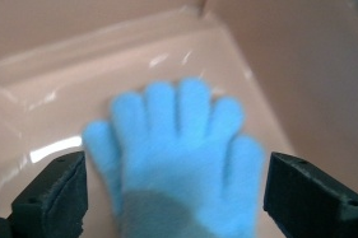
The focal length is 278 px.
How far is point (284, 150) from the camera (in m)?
0.18
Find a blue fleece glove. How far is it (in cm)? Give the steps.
Position in the image: (182, 185)
Opposite edges: (108, 191), (259, 191)
Span in pixels = 259 - 108 = 151 px
Actual span ≈ 8.3 cm
Distance = focal length × actual span / span in pixels = 278 × 8.3 / 151 = 15.3 cm
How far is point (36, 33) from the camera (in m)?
0.17
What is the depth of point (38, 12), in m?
0.15
